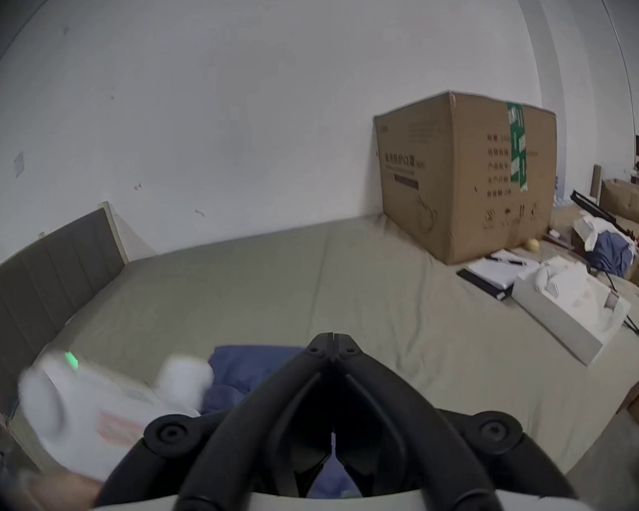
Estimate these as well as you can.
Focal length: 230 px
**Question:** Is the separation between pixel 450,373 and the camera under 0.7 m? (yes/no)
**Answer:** Yes.

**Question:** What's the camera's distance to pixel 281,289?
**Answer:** About 0.648 m from the camera.

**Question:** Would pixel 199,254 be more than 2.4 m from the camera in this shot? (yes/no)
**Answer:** No.

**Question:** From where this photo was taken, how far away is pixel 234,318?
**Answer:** I'd say 0.552 m.

